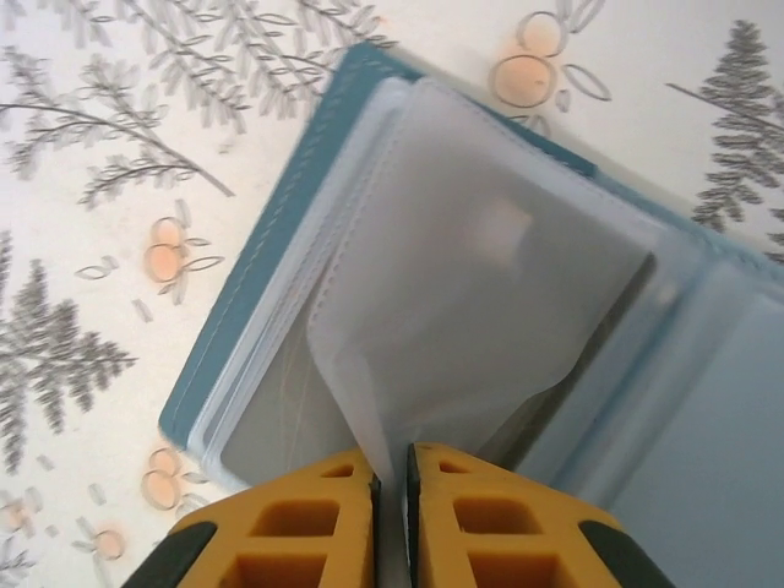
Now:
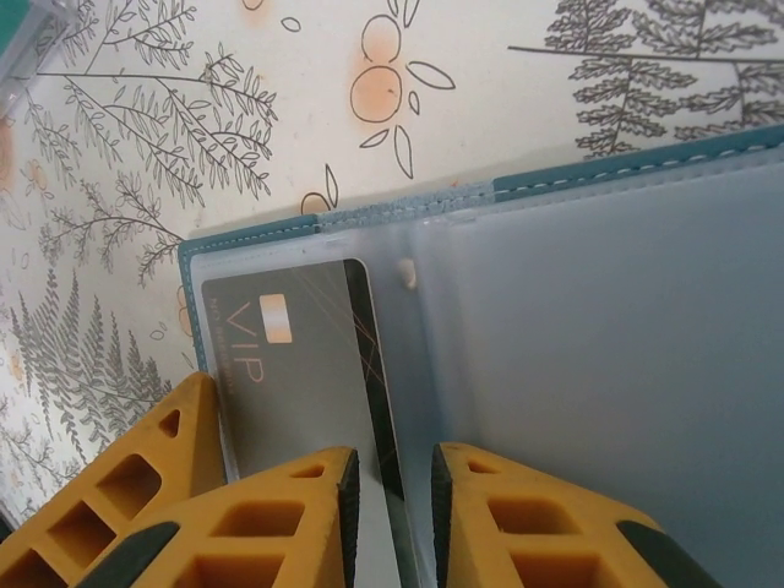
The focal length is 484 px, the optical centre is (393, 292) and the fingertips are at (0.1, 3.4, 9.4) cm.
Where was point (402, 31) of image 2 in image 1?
[566, 34]
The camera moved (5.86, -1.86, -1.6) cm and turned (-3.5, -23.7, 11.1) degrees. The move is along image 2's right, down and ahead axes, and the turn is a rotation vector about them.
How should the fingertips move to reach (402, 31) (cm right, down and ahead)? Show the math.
Match in image 1: (566, 34)
Lens distortion: small
With the camera's turn undone = (566, 34) rotated by (3.5, 23.7, -11.1) degrees = (781, -144)
Disparity in x = 781 - 402 = 379 px
Pixels from centre = 781 - 393 = 388 px
Depth = (focal length * move right - pixels from centre * move ahead) / disparity = (484 * 5.86 - 388 * (-1.6)) / 379 = (2836.24 - (-620.8)) / 379 = 3457.04 / 379 = 9.1 cm
Right of the camera = (x - centre x) * depth / focal length = (402 - 393) * 9.1 / 484 = 0.2 cm
Down from the camera = (y - centre y) * depth / focal length = (31 - 292) * 9.1 / 484 = -4.9 cm
From the fingertips = (right, down, depth) - fingertips = (0.2, -4.9, 9.1) - (0.1, 3.4, 9.4) = (0.1, -8.3, -0.3) cm
If I closed now, would that point be between the fingertips? no
